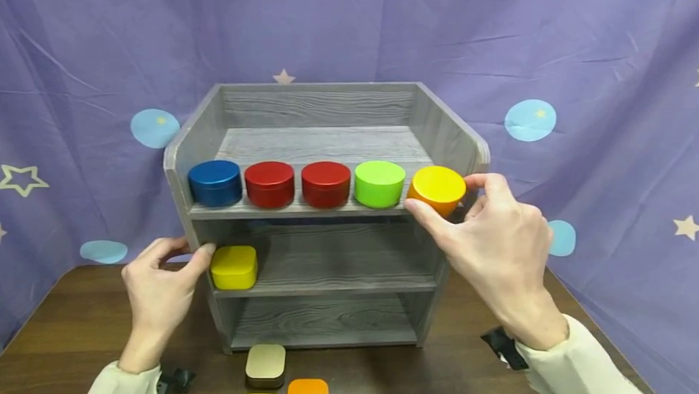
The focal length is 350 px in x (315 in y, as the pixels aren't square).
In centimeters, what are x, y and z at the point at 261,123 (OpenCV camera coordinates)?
(-14.3, -13.4, 55.9)

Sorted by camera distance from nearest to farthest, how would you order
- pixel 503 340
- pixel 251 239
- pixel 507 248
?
pixel 507 248 < pixel 503 340 < pixel 251 239

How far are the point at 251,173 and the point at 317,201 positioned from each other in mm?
78

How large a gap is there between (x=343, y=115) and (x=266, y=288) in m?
0.324

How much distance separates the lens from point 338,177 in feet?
1.224

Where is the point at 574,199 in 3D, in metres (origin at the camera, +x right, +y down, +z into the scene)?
(0.401, 0.004, 0.664)

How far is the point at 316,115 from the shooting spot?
1.873 feet

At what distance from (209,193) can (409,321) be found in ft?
1.395

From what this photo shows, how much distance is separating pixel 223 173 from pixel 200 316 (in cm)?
36.1

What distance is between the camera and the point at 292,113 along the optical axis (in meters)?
0.560

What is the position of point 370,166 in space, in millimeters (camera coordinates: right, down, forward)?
(23, -37, 386)

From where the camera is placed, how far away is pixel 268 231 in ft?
1.839

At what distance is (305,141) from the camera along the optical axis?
1.729ft

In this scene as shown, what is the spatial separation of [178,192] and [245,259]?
15.1 cm

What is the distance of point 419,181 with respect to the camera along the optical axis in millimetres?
361

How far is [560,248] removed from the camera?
73.4cm

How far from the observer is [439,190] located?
1.171 ft

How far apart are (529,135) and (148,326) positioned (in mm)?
618

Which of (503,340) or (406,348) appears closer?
(503,340)

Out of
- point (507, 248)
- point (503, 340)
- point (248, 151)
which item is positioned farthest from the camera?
point (248, 151)

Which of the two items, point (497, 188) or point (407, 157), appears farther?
point (407, 157)

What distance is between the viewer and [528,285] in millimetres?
312

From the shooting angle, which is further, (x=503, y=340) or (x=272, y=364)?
(x=272, y=364)
